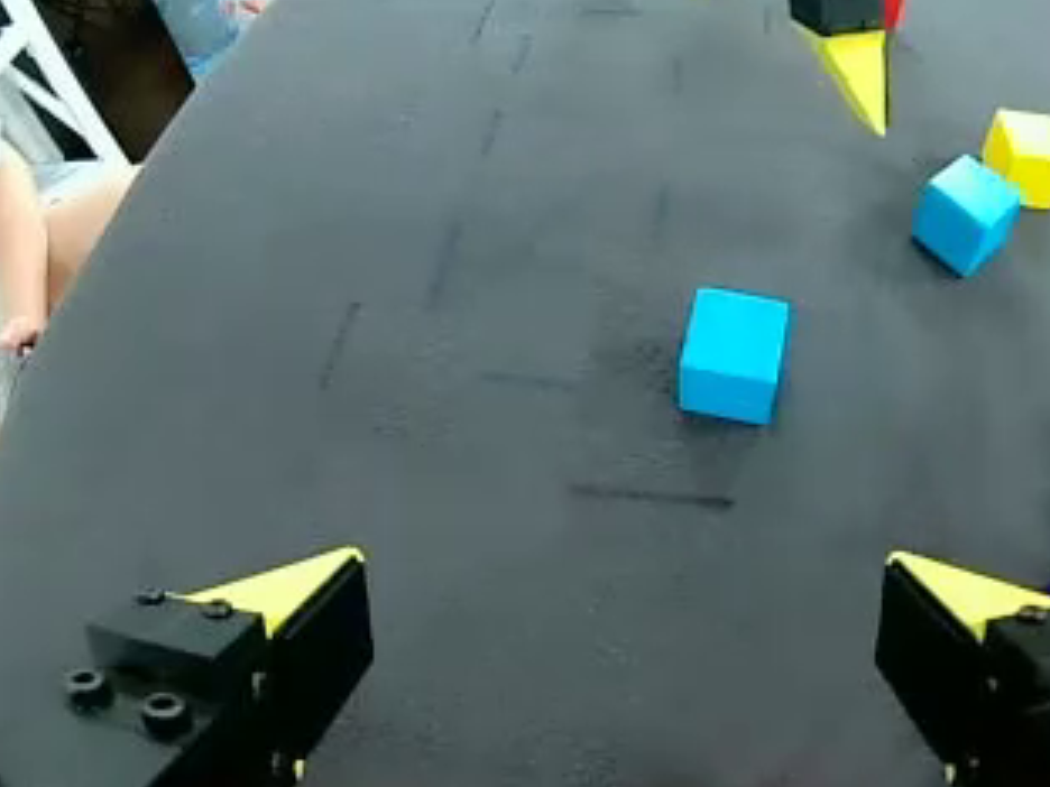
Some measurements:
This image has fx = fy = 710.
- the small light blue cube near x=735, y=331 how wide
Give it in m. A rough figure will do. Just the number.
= 0.03
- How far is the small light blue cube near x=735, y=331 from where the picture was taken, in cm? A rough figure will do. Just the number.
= 22
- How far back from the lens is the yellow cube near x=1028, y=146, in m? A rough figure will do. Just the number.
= 0.26
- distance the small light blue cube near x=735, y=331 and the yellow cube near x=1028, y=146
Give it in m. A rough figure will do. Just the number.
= 0.16
